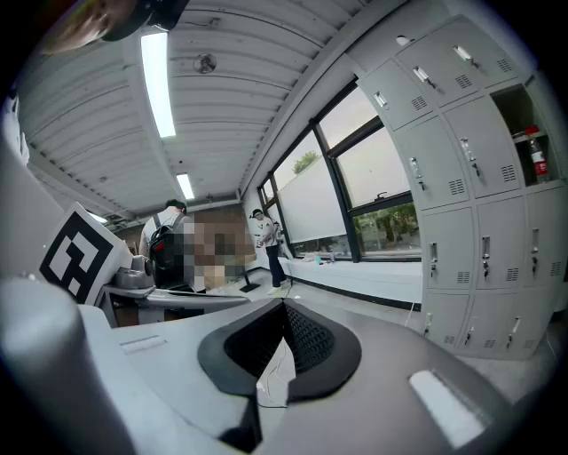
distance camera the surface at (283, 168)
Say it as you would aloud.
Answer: two hundred thirty-nine centimetres
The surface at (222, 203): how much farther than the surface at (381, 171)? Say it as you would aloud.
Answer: two hundred thirty-four centimetres
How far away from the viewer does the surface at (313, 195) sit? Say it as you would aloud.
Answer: one hundred ninety-five centimetres
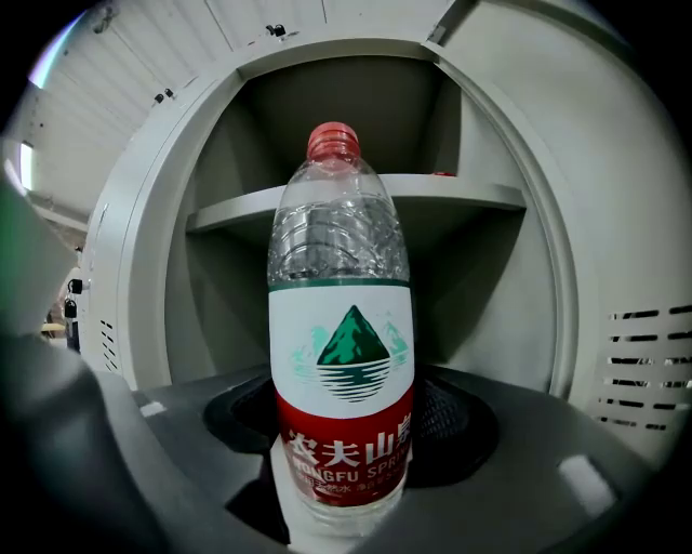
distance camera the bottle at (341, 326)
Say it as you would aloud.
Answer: five centimetres
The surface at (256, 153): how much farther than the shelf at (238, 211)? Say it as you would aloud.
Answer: ten centimetres
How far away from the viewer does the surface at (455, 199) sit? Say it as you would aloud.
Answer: ten centimetres
